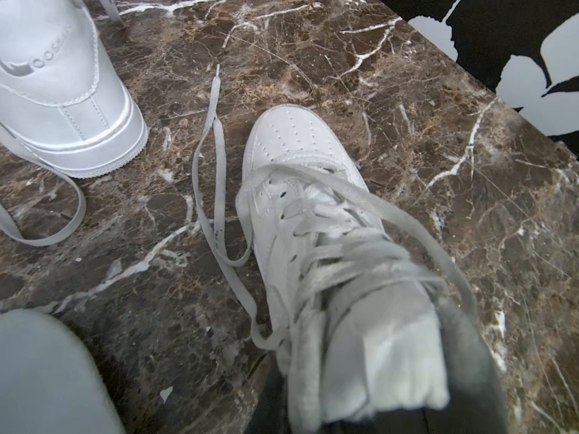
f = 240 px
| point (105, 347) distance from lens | 16.0 cm |
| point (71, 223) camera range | 17.7 cm |
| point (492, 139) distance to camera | 27.9 cm |
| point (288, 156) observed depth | 15.7 cm |
